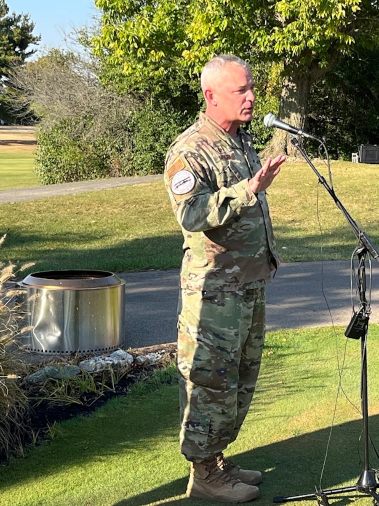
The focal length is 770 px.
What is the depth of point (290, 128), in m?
3.36
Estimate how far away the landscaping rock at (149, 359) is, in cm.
593.0
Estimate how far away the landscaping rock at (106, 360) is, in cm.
568.0
